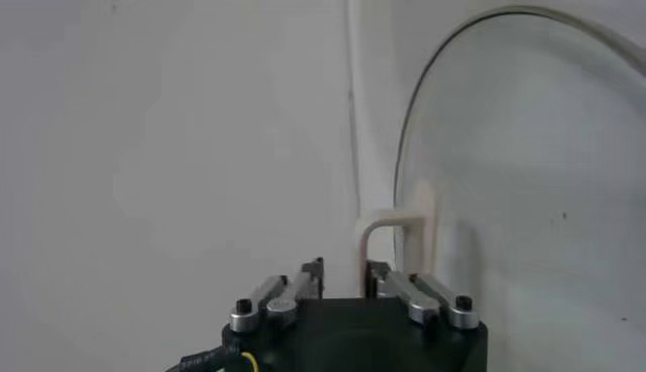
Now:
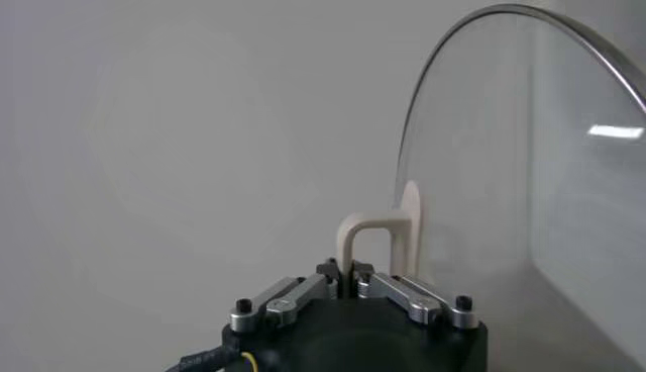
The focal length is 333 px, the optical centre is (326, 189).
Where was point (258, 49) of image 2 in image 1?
[23, 33]
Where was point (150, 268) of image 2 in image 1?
out of view
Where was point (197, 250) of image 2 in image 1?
out of view
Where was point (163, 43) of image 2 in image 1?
out of view
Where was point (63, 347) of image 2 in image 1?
out of view
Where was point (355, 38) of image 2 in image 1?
[156, 36]
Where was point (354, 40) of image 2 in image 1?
[155, 38]
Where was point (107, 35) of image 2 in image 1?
out of view
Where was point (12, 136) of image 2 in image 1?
out of view
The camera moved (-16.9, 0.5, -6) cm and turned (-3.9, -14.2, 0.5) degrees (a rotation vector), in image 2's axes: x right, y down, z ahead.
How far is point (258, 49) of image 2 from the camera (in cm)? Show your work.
Same point in image 1: (23, 33)
Lens distortion: small
Corrected for the turn = (23, 33) rotated by (3.9, 14.2, -0.5) degrees = (141, 35)
Shift in x = 141 − 258 = -117 px
Pixels from centre = 141 − 326 = -185 px
Depth = (focal length × move right − pixels from centre × move ahead) ÷ shift = (333 × (-16.9) − (-185) × (-6)) ÷ (-117) = (-5627.7 − 1110) ÷ (-117) = -6737.7 ÷ (-117) = 57.6 cm
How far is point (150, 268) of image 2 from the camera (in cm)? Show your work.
Same point in image 1: out of view, so can't triangulate
Depth ≈ 68.7 cm
